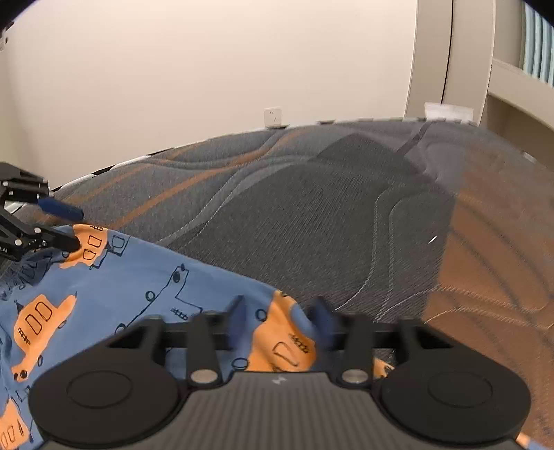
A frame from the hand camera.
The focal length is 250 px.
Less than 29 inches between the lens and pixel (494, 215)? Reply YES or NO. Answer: YES
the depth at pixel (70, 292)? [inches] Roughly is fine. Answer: Roughly 7 inches from the viewpoint.
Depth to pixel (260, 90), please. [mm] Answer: Close to 1261 millimetres.
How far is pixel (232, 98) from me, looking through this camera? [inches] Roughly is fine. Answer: It's about 48 inches away.
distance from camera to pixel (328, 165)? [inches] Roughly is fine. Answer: 15 inches.
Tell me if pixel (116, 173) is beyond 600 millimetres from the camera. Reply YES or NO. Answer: NO
